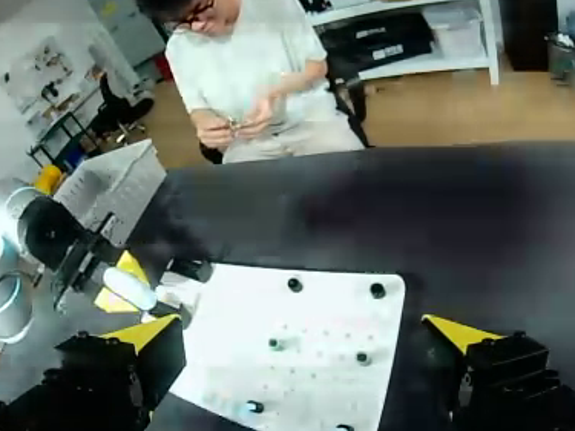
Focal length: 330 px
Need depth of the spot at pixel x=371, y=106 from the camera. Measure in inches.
69.4 in.

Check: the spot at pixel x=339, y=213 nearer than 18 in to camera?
Yes.

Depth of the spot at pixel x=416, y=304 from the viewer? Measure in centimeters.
25.2 cm.

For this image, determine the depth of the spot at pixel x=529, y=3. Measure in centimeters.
109.2 cm.

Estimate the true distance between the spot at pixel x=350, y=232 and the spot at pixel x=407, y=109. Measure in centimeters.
152.8 cm.

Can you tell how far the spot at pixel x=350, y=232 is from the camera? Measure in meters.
0.333 m.

